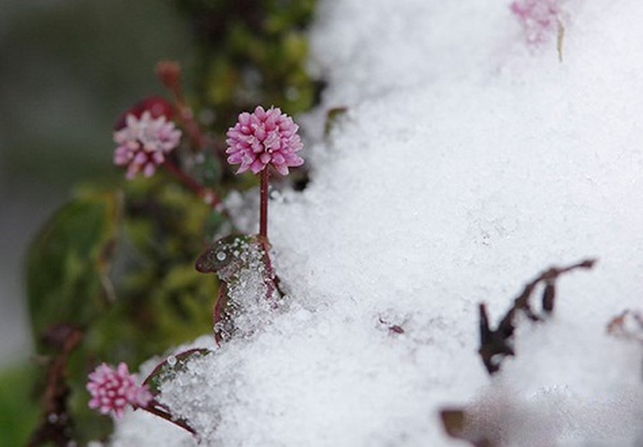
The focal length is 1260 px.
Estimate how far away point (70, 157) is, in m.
0.190
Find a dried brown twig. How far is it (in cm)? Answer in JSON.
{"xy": [507, 324], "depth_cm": 12.5}
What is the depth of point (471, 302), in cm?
13.3
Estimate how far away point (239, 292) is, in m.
0.132
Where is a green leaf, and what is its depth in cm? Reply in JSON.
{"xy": [74, 262], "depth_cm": 16.5}
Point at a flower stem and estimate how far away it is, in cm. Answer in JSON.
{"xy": [263, 205], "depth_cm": 13.3}
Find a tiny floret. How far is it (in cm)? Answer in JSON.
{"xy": [264, 142], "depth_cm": 13.0}
